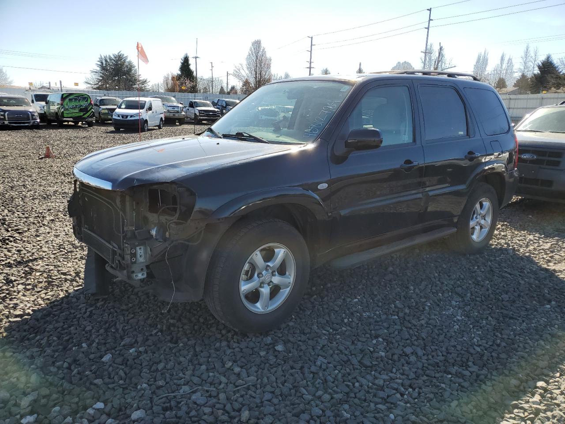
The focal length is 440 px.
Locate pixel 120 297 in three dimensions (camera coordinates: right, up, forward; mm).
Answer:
(-1449, -763, 3898)

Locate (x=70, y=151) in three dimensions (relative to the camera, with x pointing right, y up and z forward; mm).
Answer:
(-6845, 1945, 14086)

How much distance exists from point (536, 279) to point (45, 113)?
26.7 meters

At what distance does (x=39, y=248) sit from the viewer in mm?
5016

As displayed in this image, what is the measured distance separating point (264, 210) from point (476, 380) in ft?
6.20

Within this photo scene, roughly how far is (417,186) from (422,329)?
139 centimetres

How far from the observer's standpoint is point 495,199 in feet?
17.6

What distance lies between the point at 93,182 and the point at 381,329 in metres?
2.49

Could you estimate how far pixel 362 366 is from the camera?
10.1 ft

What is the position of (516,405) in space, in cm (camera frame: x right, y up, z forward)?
(147, -121, 273)

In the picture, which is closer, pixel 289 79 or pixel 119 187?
pixel 119 187

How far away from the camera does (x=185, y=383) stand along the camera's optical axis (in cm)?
280

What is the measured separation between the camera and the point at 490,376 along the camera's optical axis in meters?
3.01

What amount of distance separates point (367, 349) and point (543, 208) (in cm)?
642

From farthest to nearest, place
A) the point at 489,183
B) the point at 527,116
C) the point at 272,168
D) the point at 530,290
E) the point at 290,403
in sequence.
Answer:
the point at 527,116 → the point at 489,183 → the point at 530,290 → the point at 272,168 → the point at 290,403

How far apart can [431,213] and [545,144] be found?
4018 millimetres

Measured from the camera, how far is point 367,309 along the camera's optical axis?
153 inches

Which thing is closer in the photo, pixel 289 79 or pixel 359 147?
pixel 359 147

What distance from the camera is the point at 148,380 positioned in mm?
2824

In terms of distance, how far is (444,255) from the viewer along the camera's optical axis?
5.27 m

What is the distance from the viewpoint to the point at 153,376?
2865 mm

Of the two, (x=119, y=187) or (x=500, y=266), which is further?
(x=500, y=266)

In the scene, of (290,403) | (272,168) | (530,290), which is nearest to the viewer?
(290,403)
